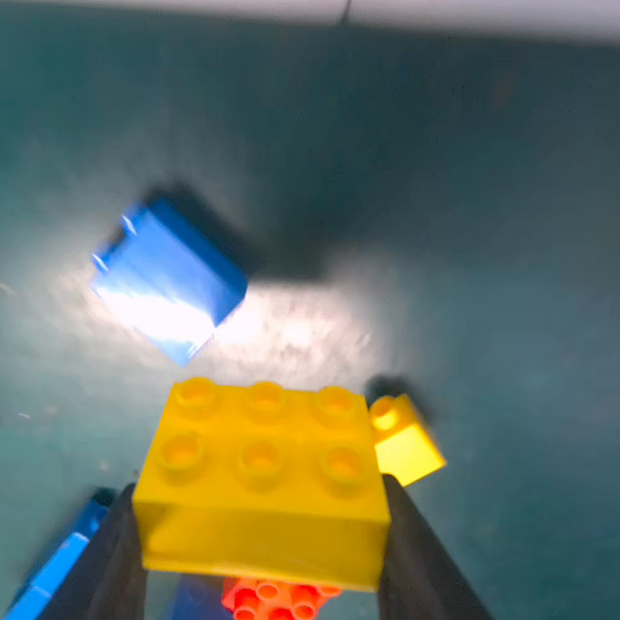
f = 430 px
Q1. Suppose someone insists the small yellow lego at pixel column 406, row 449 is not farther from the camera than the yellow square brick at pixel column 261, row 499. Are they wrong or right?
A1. wrong

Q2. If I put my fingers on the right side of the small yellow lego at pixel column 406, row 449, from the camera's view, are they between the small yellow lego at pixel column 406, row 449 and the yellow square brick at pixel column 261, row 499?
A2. no

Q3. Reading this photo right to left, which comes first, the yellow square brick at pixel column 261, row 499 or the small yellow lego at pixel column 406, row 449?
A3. the small yellow lego

